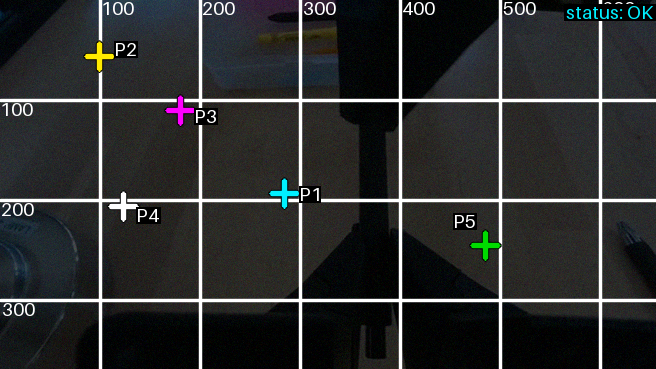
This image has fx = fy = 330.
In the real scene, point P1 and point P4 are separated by 12.1 cm, point to point.
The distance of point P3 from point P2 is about 13.1 cm.
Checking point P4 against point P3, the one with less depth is point P4.
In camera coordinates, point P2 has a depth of 33.9 cm.
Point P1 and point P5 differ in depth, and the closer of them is point P5.
